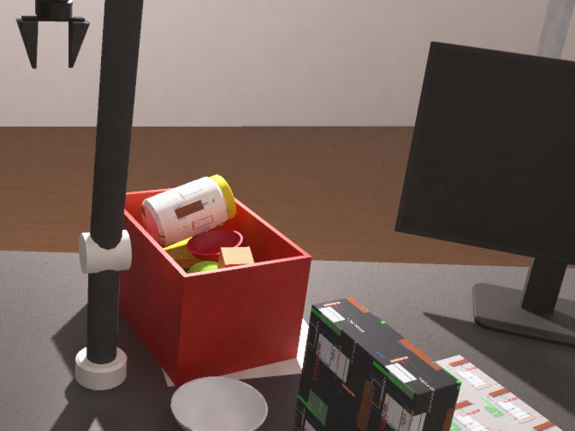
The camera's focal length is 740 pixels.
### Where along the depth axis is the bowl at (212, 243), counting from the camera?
roughly 3.8 feet

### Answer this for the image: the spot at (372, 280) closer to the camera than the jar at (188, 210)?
no

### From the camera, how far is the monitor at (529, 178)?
roughly 4.1 feet

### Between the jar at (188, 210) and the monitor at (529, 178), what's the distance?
roughly 1.9 feet

